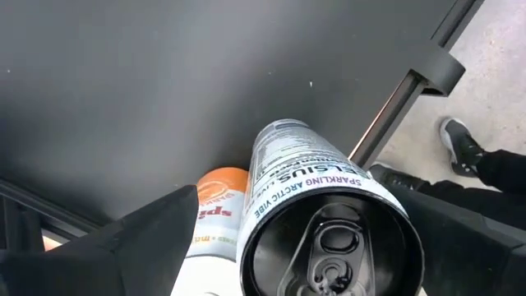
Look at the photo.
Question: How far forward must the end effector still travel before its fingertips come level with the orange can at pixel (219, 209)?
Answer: 29 millimeters

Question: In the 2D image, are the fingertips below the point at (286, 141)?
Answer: yes

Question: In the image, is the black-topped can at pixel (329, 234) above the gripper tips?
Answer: no

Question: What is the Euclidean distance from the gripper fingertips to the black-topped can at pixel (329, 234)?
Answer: 36 millimeters

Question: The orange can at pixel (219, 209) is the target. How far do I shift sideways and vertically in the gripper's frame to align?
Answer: left by 35 millimeters / down by 24 millimeters

